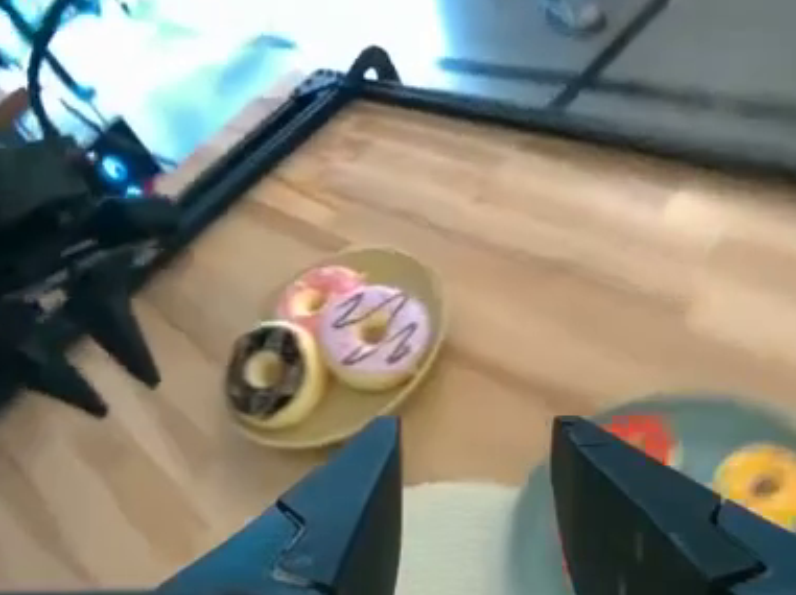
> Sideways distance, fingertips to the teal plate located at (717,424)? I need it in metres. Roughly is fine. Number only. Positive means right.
0.16
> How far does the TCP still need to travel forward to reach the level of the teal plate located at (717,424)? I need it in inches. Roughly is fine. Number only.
10
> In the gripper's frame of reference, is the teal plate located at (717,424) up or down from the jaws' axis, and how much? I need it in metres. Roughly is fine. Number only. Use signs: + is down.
0.13
